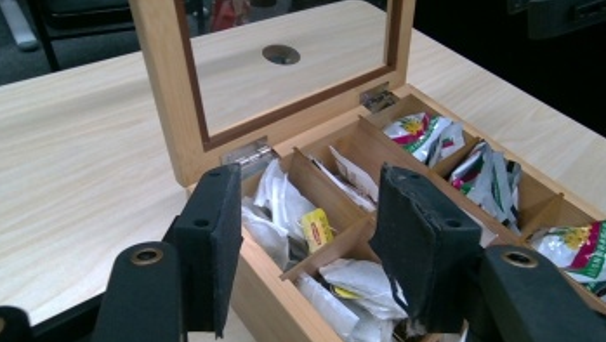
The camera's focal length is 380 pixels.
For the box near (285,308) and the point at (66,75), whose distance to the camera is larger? I'd go with the point at (66,75).
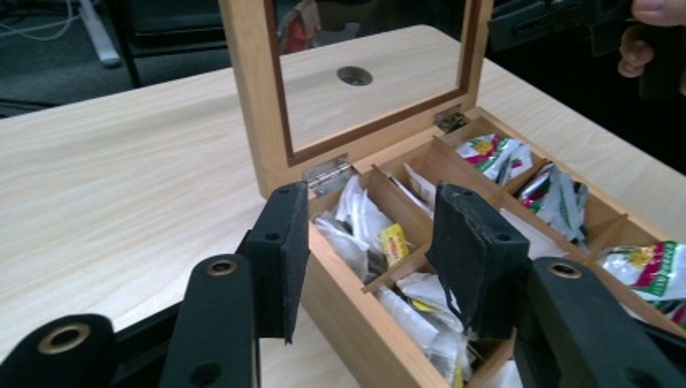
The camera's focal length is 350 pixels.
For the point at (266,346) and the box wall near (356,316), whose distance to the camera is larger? I'd go with the point at (266,346).
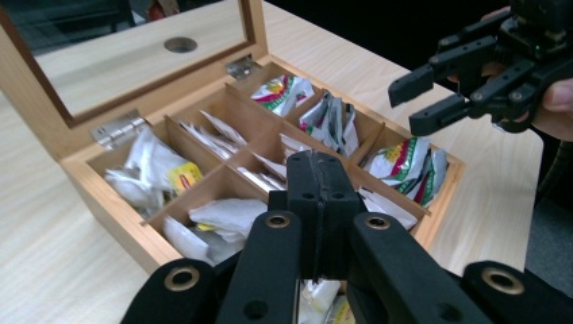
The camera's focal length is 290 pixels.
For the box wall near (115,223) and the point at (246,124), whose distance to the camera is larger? I'd go with the point at (246,124).
